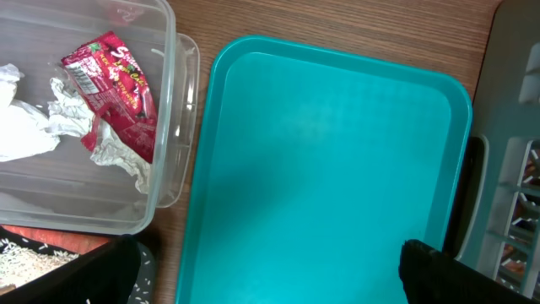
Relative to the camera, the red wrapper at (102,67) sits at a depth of 27.0 cm.
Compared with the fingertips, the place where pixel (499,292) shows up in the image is lower.
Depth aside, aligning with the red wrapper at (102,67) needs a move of 16.7 cm to the left and 3.0 cm up.
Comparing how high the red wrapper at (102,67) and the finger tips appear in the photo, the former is higher.
